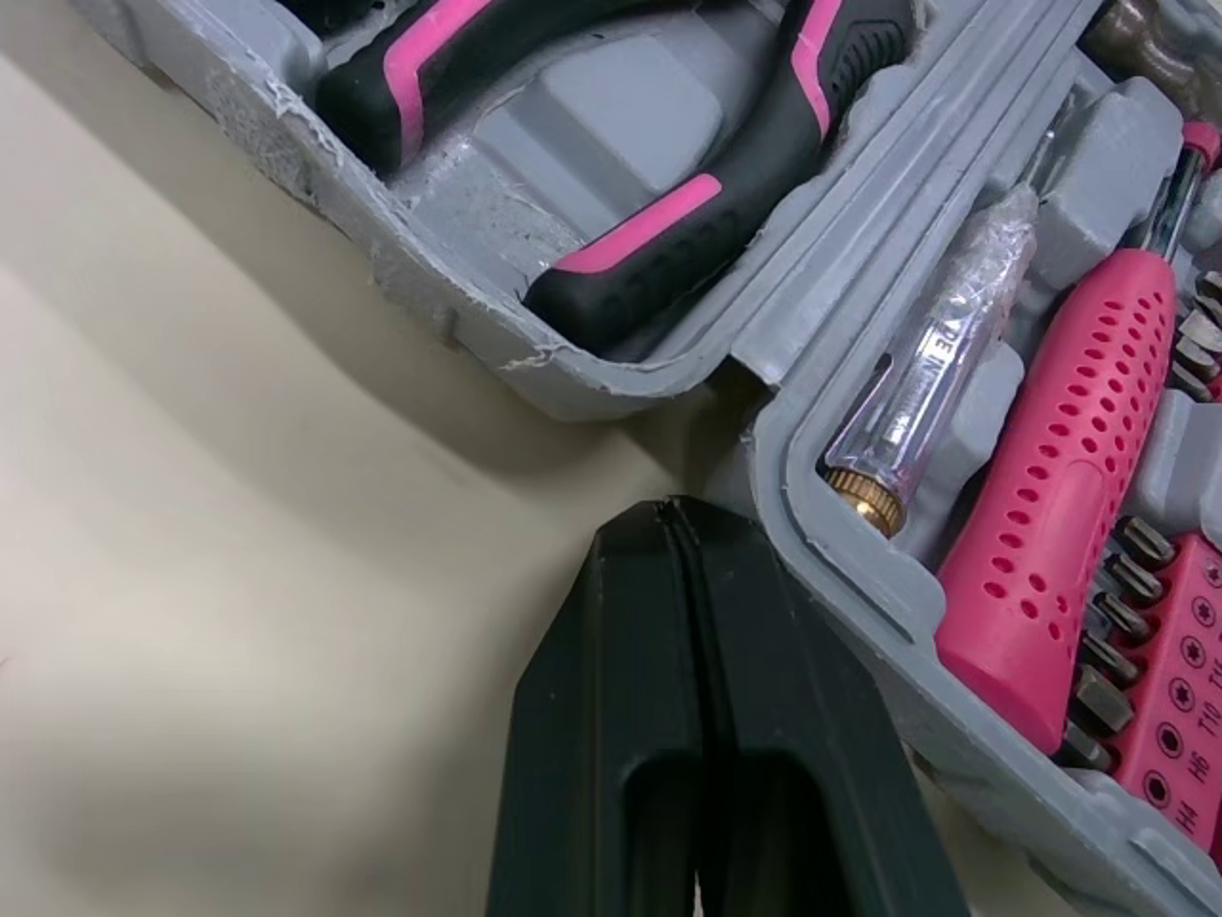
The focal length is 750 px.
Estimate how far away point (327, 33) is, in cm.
9.5
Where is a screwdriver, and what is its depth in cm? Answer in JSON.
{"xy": [1020, 564], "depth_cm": 9.7}
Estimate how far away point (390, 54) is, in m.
0.086
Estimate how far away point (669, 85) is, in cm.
11.2
